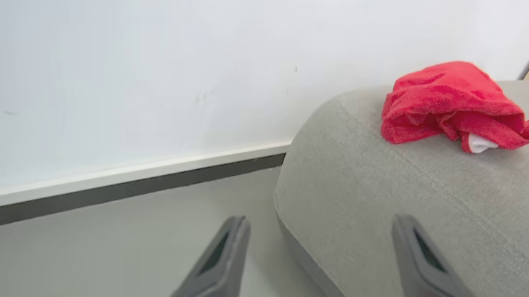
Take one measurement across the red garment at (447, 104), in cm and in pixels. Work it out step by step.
Actual span: about 16.1 cm
Edge pixels: (386, 97), (525, 114)
Span in pixels = sqrt((525 - 386)^2 + (114 - 97)^2) = 140 px
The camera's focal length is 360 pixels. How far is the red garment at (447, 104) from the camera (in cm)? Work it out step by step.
Depth = focal length * actual span / span in pixels = 360 * 16.1 / 140 = 41.4 cm
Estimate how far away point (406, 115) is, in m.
0.435
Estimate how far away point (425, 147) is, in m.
0.447
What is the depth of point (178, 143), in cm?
67.8
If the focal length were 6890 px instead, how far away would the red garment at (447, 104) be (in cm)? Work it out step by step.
Depth = focal length * actual span / span in pixels = 6890 * 16.1 / 140 = 792.4 cm
